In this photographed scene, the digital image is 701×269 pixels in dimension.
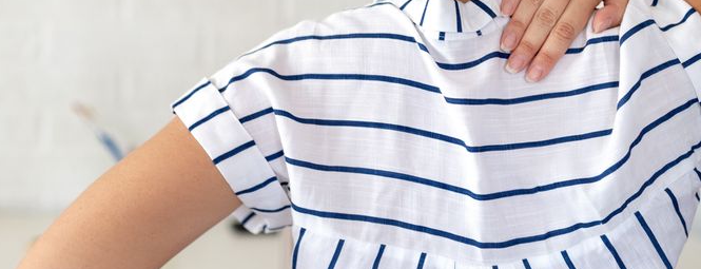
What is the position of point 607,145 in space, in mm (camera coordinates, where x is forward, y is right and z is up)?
(812, 188, -8)

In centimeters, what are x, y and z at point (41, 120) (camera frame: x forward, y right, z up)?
(184, -54, 2)

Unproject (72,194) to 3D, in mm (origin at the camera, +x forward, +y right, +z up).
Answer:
(1886, -494, -107)

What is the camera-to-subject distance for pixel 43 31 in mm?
1801

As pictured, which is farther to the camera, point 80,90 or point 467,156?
point 80,90

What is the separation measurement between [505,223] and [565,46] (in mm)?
140

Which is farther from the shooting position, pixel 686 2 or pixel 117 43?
pixel 117 43

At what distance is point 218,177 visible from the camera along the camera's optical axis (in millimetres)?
776

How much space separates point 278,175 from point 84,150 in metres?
1.14

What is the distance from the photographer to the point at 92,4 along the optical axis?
1798 millimetres

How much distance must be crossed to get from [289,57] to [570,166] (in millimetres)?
224

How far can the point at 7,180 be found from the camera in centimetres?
186

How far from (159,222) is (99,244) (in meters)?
0.05

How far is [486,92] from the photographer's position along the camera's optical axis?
31.3 inches

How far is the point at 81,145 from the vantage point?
1861 millimetres

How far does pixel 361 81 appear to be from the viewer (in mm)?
782

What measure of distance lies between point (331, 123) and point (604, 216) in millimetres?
217

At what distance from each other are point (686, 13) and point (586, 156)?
0.47ft

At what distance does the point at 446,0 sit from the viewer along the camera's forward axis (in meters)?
0.80

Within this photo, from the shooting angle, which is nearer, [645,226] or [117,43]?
[645,226]

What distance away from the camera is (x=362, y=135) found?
0.79 metres
